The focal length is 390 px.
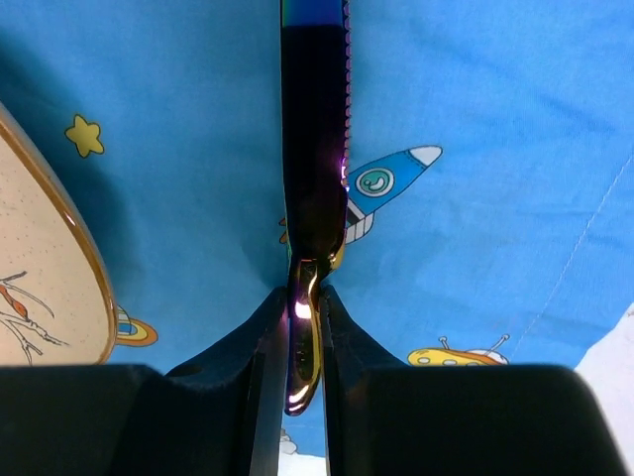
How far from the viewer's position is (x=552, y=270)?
0.448ft

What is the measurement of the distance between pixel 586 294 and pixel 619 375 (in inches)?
2.43

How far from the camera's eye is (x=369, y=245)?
13.4 cm

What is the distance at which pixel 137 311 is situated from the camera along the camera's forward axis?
0.161 metres

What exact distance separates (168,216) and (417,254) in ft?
0.279

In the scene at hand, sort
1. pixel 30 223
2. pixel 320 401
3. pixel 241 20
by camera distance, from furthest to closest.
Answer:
pixel 320 401 → pixel 30 223 → pixel 241 20

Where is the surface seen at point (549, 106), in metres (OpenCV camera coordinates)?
(0.062, -0.036, 0.103)

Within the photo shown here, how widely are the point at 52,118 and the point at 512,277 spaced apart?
0.156 meters

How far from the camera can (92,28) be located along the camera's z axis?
9.7cm

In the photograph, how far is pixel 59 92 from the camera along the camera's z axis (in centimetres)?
10.7

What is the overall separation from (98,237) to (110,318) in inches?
1.15

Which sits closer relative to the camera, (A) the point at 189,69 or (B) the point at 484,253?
(A) the point at 189,69

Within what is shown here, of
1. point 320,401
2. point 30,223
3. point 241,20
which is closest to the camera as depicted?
point 241,20

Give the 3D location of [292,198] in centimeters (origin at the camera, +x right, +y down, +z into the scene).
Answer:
(-0.8, -1.2, 11.4)

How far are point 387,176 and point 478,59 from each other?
38 millimetres

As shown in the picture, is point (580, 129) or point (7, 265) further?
point (7, 265)

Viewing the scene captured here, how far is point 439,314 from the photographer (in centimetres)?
15.2

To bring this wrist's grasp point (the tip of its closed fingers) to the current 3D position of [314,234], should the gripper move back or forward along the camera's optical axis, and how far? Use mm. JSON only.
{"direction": "back", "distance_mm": 29}

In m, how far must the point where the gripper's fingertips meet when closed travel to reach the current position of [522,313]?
0.084

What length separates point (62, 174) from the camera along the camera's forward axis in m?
0.122

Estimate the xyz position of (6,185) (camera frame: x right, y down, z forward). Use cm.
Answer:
(-9.5, -1.7, 11.7)

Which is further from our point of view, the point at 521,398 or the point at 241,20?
the point at 241,20

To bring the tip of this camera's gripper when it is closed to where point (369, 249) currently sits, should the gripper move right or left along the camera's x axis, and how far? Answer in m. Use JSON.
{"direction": "right", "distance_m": 0.022}

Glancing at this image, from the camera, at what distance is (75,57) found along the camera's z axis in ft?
0.331

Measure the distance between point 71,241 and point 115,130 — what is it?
0.127 ft

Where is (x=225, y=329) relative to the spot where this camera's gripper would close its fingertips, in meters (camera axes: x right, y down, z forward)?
(-0.034, 0.018, 0.015)

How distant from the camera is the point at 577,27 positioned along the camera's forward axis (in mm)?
92
